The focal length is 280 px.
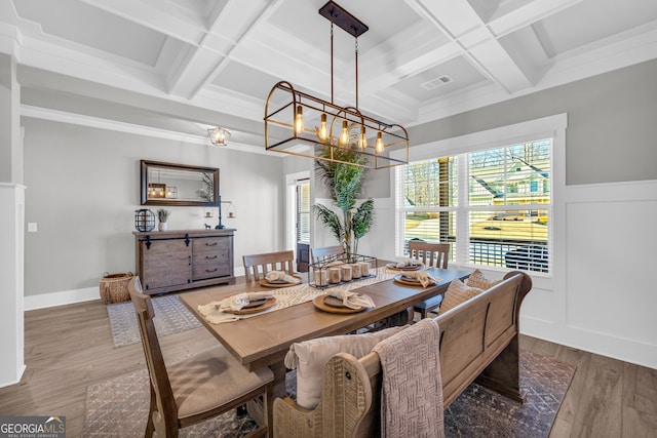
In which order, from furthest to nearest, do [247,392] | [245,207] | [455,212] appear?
[245,207], [455,212], [247,392]

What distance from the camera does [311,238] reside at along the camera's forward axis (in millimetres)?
4734

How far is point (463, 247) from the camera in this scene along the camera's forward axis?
3.58 metres

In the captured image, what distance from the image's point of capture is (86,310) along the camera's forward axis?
3732 mm

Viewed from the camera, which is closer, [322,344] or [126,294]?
[322,344]

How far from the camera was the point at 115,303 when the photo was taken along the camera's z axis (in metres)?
4.01

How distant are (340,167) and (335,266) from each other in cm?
224

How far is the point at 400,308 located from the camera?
5.81ft

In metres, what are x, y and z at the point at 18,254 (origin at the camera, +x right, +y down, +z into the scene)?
(-2.45, 0.28, 2.26)

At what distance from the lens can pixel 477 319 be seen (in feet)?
4.76

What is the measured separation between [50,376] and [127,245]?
2586 millimetres

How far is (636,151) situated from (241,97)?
156 inches

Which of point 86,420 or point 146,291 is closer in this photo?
point 86,420

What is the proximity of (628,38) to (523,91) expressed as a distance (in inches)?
31.7

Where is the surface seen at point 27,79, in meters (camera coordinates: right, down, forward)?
(-2.65, -1.23, 2.51)

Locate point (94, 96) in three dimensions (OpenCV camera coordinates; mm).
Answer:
(-2237, -1170, 2729)

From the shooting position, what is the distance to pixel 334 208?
482 centimetres

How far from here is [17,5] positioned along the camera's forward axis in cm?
209

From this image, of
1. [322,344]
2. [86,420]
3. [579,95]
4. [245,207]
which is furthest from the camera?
[245,207]

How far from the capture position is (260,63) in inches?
99.0

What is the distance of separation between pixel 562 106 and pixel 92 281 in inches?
247

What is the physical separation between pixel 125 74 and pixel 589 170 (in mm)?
4586

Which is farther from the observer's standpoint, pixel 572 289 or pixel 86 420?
pixel 572 289
